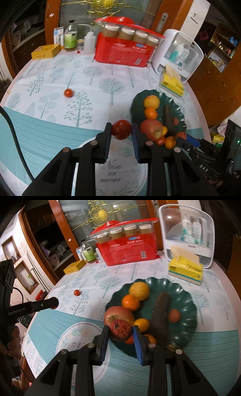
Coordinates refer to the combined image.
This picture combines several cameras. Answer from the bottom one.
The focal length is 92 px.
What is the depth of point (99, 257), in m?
0.552
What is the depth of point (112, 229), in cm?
31.9
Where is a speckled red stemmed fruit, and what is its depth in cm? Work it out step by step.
Pixel: (120, 330)
Endpoints: (120, 319), (120, 342)
Size in pixels = 342 - 319 = 23 px
True size ≈ 3.0 cm
Depth = focal length * true size / size in pixels = 92 * 3.0 / 23 = 12.0 cm
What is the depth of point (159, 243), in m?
0.437
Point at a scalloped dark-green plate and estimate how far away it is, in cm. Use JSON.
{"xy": [187, 296], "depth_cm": 20.4}
